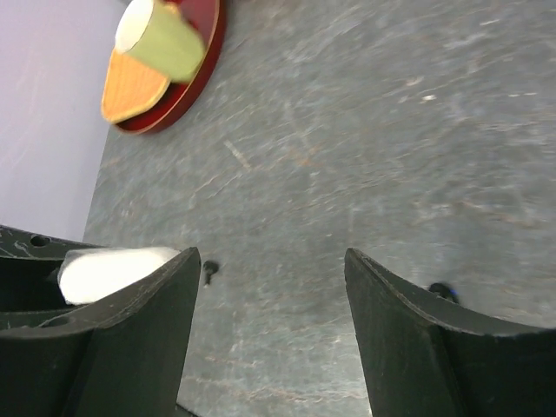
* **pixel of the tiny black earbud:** <208, 272>
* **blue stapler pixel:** can't see any blue stapler
